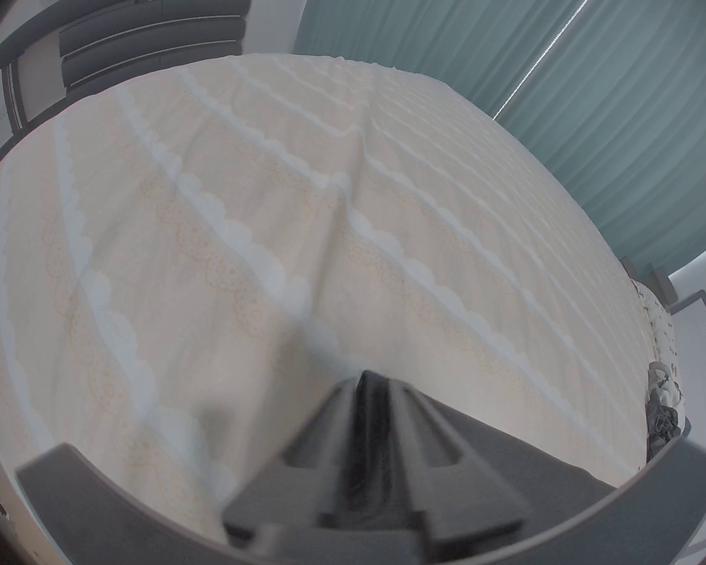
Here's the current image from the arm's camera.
Operator: how far away is the surface at x=283, y=167 from the surface at x=560, y=150
Give it in centimeters.
Robot: 155.0 centimeters
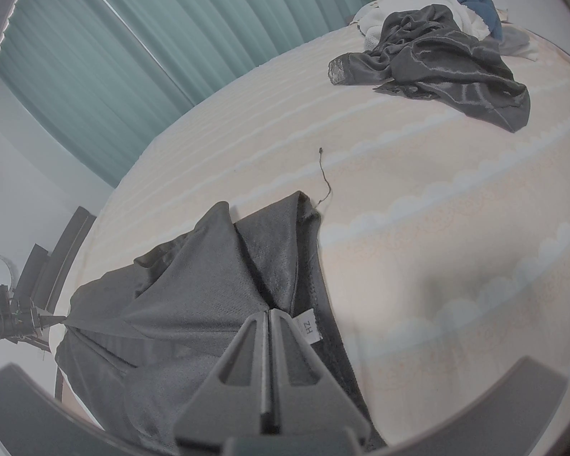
Operator: how far away is the surface at x=208, y=149 from the surface at x=213, y=162
Give it in centimeters.
Robot: 7.8 centimeters
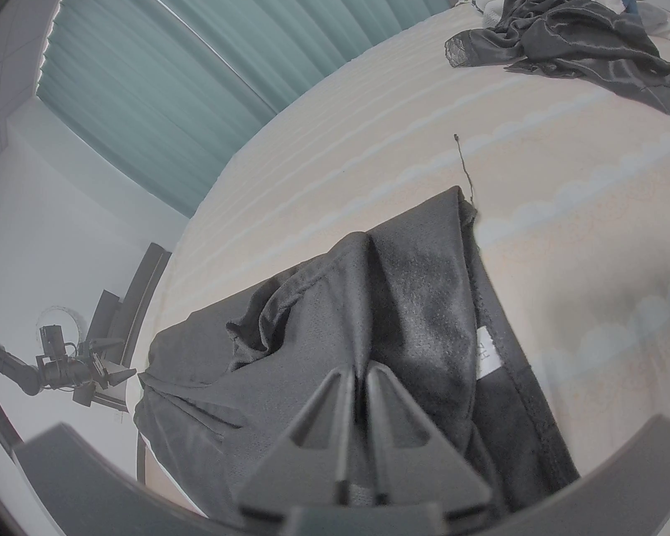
Operator: how far away is the surface at x=355, y=82 from the surface at x=402, y=117
Give it in centimeters.
Robot: 37.9 centimeters
